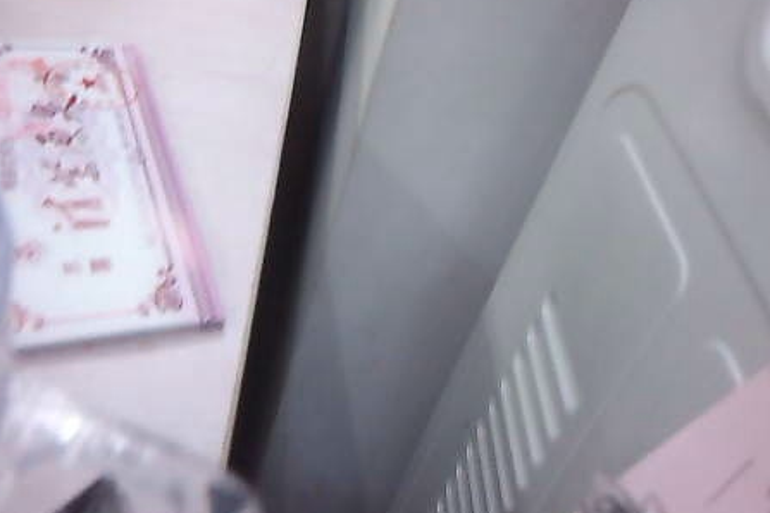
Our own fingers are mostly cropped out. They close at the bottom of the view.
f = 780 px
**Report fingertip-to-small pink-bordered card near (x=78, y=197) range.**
6.4 inches.

